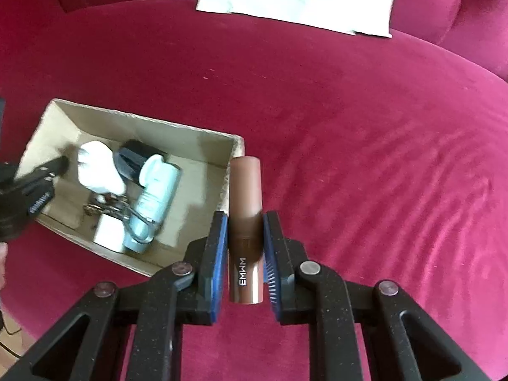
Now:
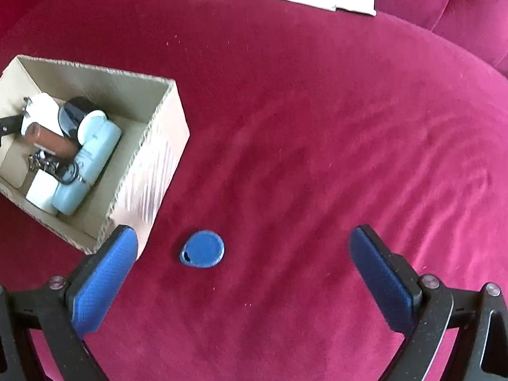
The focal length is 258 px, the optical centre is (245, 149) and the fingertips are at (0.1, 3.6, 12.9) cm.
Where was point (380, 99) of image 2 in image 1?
[398, 124]
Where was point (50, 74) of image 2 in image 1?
[95, 119]
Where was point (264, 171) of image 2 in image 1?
[308, 198]
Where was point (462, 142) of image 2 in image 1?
[467, 156]
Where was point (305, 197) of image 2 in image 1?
[341, 218]
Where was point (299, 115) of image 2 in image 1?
[332, 145]
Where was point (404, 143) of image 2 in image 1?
[419, 164]
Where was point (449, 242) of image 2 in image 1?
[456, 244]
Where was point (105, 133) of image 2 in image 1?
[166, 176]
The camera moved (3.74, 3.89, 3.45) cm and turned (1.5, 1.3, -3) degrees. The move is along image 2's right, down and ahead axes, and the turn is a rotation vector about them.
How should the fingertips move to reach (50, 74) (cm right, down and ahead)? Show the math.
In image 1: (95, 119)
Lens distortion: too large to triangulate
Depth ≈ 19.5 cm
Right of the camera ≈ -19.5 cm
Down from the camera ≈ -7.5 cm
Offset = (right, down, depth) - fingertips = (-19.5, -7.5, 19.5) - (0.1, 3.6, 12.9) = (-19.6, -11.1, 6.6) cm
Between the fingers? no
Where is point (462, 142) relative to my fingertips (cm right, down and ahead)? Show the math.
In image 1: (467, 156)
Lens distortion: too large to triangulate
Depth ≈ 21.8 cm
Right of the camera ≈ 24.9 cm
Down from the camera ≈ -0.8 cm
Offset = (right, down, depth) - fingertips = (24.9, -0.8, 21.8) - (0.1, 3.6, 12.9) = (24.8, -4.4, 8.9) cm
Between the fingers? no
